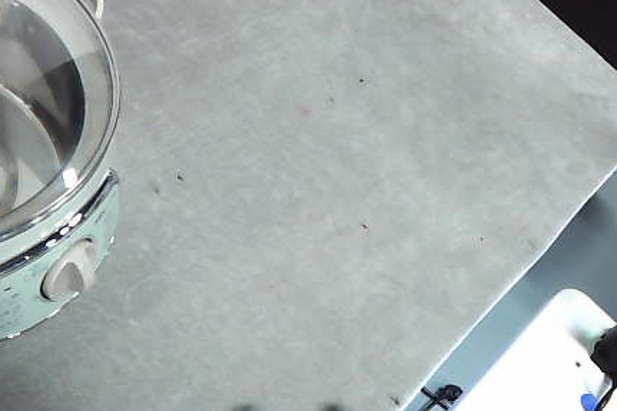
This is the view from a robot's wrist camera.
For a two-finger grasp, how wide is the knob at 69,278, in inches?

1.4 inches.

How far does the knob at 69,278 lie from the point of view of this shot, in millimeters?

353 millimeters.

